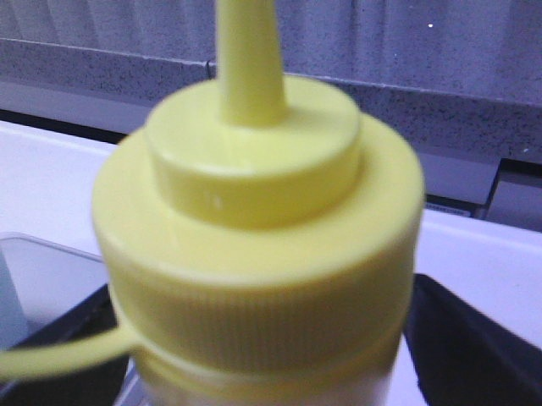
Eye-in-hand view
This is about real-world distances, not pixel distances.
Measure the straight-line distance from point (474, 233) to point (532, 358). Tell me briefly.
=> About 24.9 centimetres, straight-line.
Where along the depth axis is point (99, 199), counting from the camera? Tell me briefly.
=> 7.3 centimetres, roughly.
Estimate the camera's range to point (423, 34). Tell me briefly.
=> The camera is 38.0 centimetres from point (423, 34).
